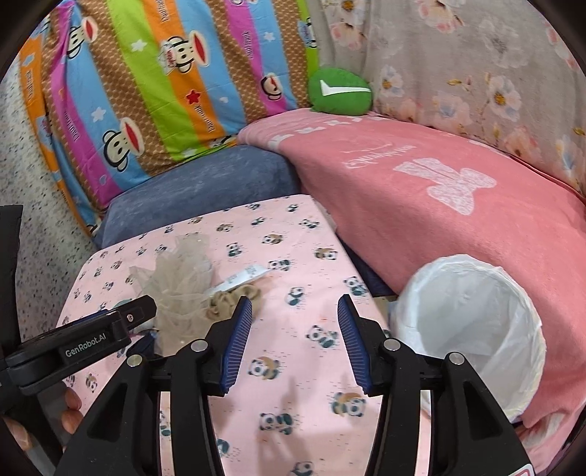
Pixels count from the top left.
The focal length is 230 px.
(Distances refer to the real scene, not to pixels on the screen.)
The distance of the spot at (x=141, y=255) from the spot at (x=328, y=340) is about 43.1 centimeters.
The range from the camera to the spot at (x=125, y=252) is 44.8 centimeters.
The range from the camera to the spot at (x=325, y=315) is 27.8 centimeters.
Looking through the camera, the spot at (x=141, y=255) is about 42.6 centimeters away.
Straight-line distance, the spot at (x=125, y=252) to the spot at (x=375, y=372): 58.8 centimeters.
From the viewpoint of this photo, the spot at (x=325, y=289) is 30.8 centimeters away.
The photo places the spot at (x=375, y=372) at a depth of 6.7 centimeters.
